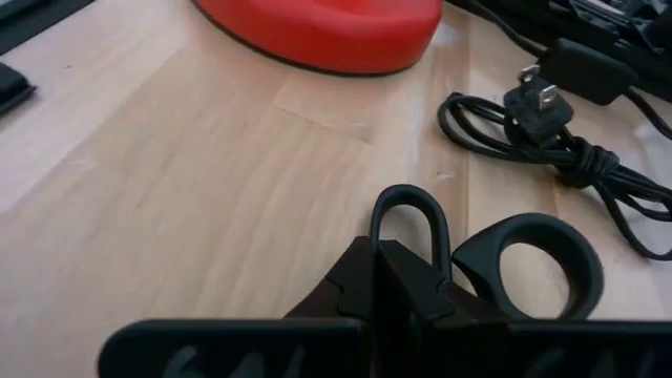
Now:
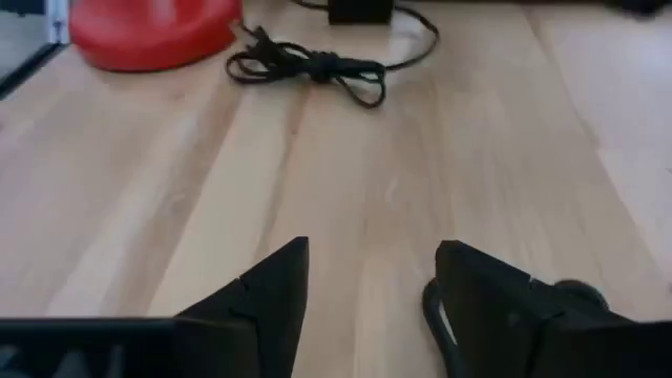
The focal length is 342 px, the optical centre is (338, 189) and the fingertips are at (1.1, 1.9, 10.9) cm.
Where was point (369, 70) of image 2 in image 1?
[647, 195]
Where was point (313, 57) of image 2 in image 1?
[584, 152]
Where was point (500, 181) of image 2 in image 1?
out of view
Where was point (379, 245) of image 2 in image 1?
out of view
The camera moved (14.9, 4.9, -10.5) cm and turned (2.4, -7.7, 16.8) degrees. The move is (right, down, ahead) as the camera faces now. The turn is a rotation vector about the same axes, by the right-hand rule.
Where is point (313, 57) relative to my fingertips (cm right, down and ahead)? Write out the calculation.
Same point in image 1: (584, 152)
Lens distortion: small
With the camera's turn undone = (584, 152) rotated by (-2.4, 7.7, -16.8) degrees = (636, 79)
Parallax in x = 636 − 313 = 323 px
Pixels from centre = 636 − 338 = 298 px
Depth = (focal length × move right − pixels from centre × move ahead) / parallax = (342 × 14.9 − 298 × (-10.5)) / 323 = (5095.8 − (-3129)) / 323 = 8224.8 / 323 = 25.5 cm
Right of the camera = (x − centre x) × depth / focal length = (313 − 338) × 25.5 / 342 = -1.9 cm
Down from the camera = (y − centre y) × depth / focal length = (57 − 189) × 25.5 / 342 = -9.8 cm
Offset = (right, down, depth) − fingertips = (-1.9, -9.8, 25.5) − (1.1, 1.9, 10.9) = (-3.0, -11.7, 14.6) cm
Between the fingers? no
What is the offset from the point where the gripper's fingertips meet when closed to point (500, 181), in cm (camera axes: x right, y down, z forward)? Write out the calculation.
Same point in image 1: out of view, so can't triangulate
Depth ≈ 19.4 cm
Right of the camera = (x − centre x) × depth / focal length = (500 − 338) × 19.4 / 342 = 9.2 cm
Down from the camera = (y − centre y) × depth / focal length = (181 − 189) × 19.4 / 342 = -0.5 cm
Offset = (right, down, depth) − fingertips = (9.2, -0.5, 19.4) − (1.1, 1.9, 10.9) = (8.1, -2.4, 8.5) cm
Between the fingers? no
